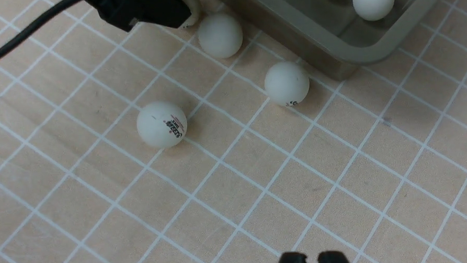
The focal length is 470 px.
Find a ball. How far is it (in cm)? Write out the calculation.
Location: (161, 119)
Opposite edges: (136, 124), (186, 124)
Size in pixels = 186 - 136 = 50 px
True size ≈ 3.9 cm
Distance = focal length × true size / size in pixels = 470 × 3.9 / 50 = 36.7 cm
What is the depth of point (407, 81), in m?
0.458
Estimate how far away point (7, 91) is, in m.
0.417
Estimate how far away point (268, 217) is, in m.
0.398
